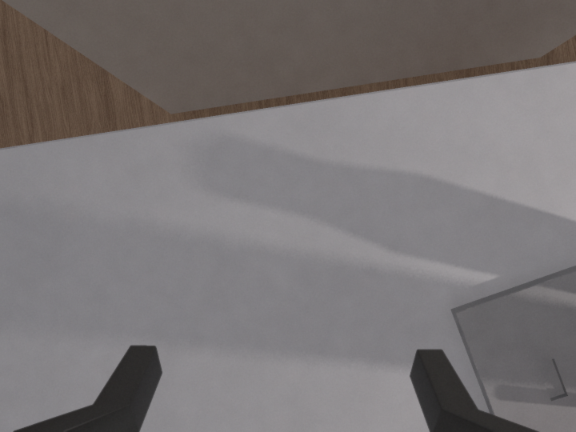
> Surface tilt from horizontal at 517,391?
0 deg.
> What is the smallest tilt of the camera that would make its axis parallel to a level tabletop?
86 deg.
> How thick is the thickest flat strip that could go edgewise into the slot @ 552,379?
13 mm.
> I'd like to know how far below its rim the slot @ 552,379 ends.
3 mm.
